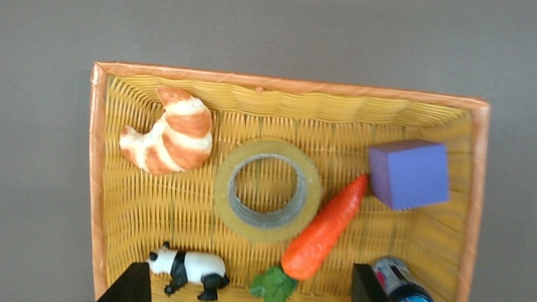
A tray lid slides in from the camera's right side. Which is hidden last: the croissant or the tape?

the croissant

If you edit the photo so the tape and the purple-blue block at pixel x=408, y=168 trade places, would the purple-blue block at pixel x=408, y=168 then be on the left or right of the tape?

left

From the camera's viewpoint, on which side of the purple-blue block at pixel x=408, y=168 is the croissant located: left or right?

left

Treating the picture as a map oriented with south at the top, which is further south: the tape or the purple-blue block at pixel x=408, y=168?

the purple-blue block

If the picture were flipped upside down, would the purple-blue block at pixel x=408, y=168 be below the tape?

yes

